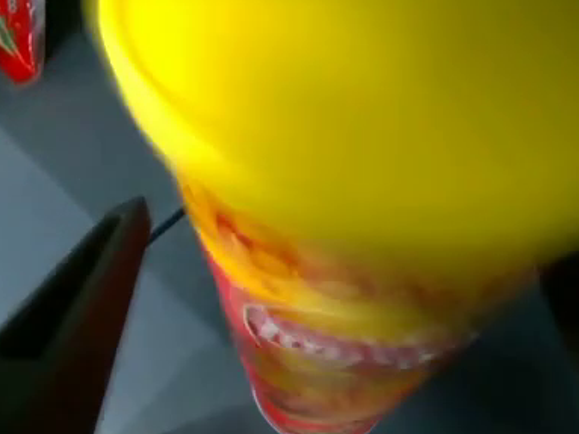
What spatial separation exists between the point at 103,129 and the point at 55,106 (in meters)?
0.041

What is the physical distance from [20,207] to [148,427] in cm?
15.3

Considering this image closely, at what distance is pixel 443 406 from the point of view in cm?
22.7

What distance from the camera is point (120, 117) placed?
328 mm

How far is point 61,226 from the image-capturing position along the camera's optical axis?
0.284 metres

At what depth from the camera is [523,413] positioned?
0.735 feet

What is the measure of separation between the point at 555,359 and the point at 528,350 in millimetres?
13

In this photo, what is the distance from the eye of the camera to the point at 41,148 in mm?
314

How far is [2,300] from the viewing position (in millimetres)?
259

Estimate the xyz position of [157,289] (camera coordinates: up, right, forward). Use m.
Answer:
(-0.039, -0.069, 0.262)

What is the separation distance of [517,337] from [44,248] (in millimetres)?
255

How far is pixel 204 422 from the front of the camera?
22.5 centimetres

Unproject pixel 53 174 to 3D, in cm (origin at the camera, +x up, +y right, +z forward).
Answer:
(2.5, -14.3, 30.4)

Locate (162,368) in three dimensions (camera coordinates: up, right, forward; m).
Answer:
(-0.074, -0.062, 0.239)

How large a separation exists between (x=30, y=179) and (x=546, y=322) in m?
0.301

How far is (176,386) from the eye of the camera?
23.4 centimetres

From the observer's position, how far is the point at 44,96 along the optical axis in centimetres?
33.9
